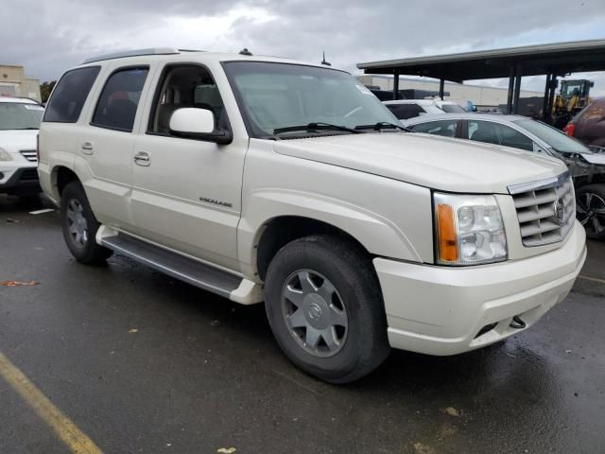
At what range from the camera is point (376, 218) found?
2627 mm

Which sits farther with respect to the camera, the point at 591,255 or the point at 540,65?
the point at 540,65

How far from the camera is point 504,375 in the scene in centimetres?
327

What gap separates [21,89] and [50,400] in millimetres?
64087

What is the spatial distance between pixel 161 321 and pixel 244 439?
169 cm

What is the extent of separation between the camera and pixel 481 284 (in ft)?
8.11

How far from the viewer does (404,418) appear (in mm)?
2816

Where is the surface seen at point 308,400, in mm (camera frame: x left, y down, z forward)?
(-35, 986, 2959)

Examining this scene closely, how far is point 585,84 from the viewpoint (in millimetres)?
24844

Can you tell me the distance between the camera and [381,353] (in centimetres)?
285

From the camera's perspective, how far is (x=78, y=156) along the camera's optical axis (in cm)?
484

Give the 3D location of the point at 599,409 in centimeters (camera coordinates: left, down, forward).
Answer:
(-166, 102, 292)

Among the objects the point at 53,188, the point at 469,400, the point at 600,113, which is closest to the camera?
the point at 469,400

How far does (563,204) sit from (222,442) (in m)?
2.37

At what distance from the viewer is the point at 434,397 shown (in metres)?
3.04

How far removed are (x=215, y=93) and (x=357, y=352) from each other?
2130mm

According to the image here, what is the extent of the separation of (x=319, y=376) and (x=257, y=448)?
2.14 ft

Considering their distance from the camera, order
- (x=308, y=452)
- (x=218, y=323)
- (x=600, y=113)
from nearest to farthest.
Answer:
1. (x=308, y=452)
2. (x=218, y=323)
3. (x=600, y=113)

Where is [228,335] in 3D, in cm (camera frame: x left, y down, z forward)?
(55, 80, 383)

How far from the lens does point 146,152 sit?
13.1 ft

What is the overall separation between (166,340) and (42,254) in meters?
3.00
